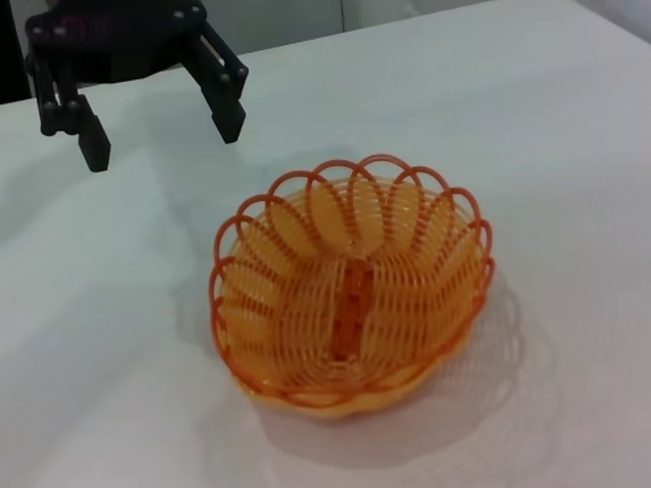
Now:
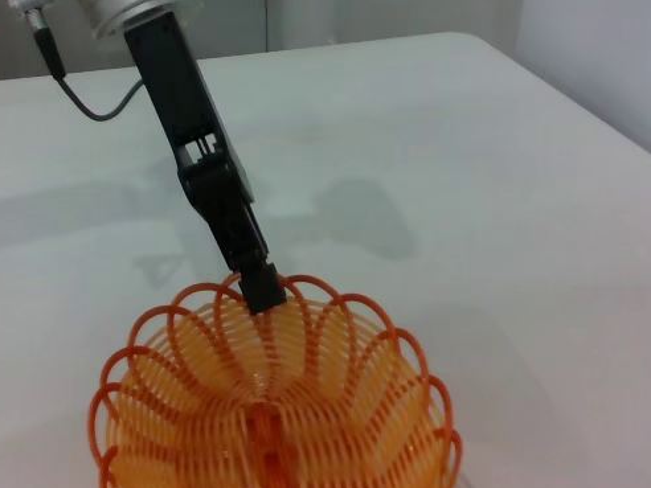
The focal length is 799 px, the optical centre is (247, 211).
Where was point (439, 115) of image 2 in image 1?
[526, 82]
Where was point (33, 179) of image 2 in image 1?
[117, 178]
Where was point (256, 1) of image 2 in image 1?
out of view
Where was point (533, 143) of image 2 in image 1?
[630, 104]
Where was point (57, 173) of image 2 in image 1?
[140, 172]
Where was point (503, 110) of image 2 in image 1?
[595, 71]
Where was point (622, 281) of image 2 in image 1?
out of view
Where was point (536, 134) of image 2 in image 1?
[632, 94]
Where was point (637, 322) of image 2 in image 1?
out of view
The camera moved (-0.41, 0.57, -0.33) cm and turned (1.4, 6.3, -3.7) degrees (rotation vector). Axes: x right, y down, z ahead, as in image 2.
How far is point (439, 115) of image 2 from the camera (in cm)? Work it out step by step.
Same point in image 1: (526, 82)
Lens distortion: small
With the camera's turn undone = (526, 82) rotated by (-1.4, -6.3, 3.7) degrees = (437, 121)
Disparity in y = 121 - 115 = 6 px, too small to triangulate
Depth ≈ 68.5 cm
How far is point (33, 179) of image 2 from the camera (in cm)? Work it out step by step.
Same point in image 1: (117, 178)
Lens distortion: small
With the camera's turn undone = (117, 178) rotated by (-1.4, -6.3, 3.7) degrees = (27, 186)
Disparity in y = 186 - 179 = 7 px, too small to triangulate
Depth ≈ 59.2 cm
